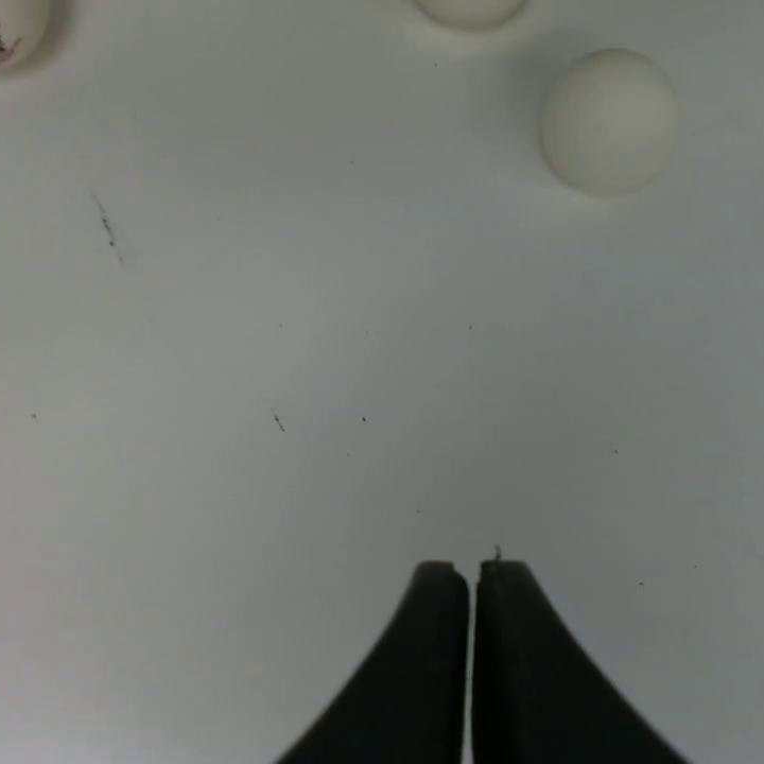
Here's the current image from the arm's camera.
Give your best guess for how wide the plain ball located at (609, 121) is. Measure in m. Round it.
0.04m
